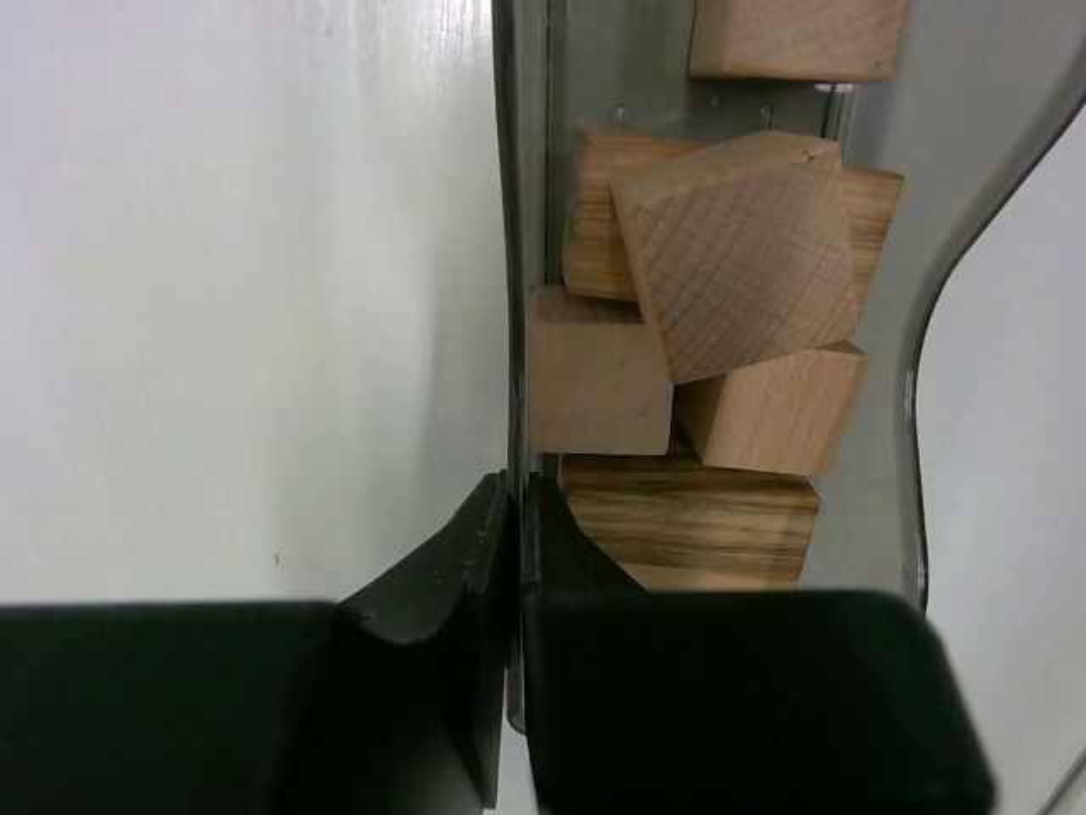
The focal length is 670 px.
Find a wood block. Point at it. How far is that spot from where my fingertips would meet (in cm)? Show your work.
Where the fingertips would meet: pixel (519, 491), depth ≈ 14.9 cm
Wood block: pixel (832, 41), depth ≈ 11.6 cm
Ahead = object depth - fingertip depth = 11.6 - 14.9 = -3.3 cm
Right of the fingertips ≈ 5.7 cm
Down from the fingertips ≈ -8.3 cm
Distance = √(ahead² + right² + down²) = √((-3.3)² + 5.7² + (-8.3)²) = 10.6 cm
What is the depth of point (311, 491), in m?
0.19
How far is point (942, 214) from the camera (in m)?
0.15
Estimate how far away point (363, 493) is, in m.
0.19
